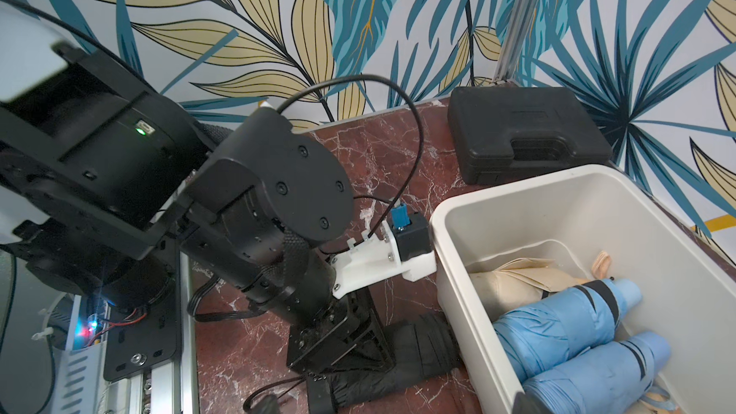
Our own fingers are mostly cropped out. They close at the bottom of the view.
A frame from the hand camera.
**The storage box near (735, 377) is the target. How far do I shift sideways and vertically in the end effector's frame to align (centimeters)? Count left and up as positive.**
[-27.4, -10.5]

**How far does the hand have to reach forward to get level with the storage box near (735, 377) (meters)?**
0.102

